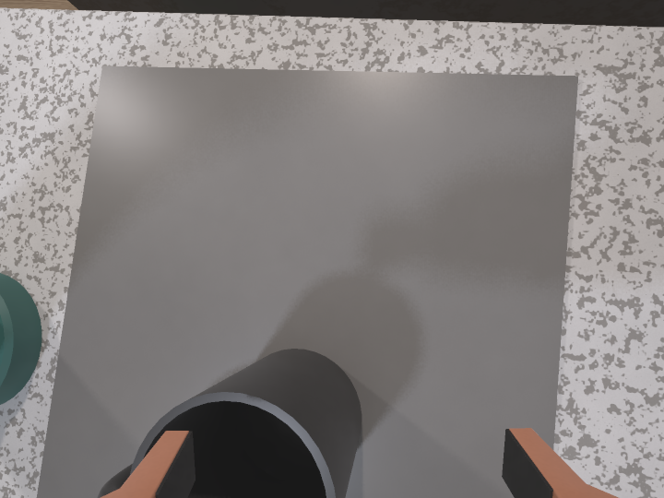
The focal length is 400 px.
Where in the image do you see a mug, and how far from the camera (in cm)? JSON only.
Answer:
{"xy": [260, 440], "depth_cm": 22.5}

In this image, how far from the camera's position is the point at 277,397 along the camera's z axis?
141 millimetres

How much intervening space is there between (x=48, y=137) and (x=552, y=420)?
35.2cm

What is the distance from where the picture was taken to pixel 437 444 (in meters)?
0.214

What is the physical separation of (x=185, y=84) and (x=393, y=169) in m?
0.144

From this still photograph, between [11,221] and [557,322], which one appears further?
[11,221]

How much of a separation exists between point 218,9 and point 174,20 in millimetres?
505

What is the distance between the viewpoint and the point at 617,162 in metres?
0.214

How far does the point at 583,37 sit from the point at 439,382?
206 millimetres

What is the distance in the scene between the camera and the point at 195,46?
26.0cm

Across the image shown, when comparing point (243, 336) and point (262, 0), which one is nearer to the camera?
point (243, 336)

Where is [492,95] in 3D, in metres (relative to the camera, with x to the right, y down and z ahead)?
(0.090, -0.086, 0.225)

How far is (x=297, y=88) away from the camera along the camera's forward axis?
9.59 inches

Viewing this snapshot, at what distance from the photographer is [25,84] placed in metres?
0.278

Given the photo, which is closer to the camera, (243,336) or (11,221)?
(243,336)

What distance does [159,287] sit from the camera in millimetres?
247

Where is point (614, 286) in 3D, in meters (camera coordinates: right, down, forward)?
(0.147, 0.019, 0.209)

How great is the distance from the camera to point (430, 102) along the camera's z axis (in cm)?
23.0
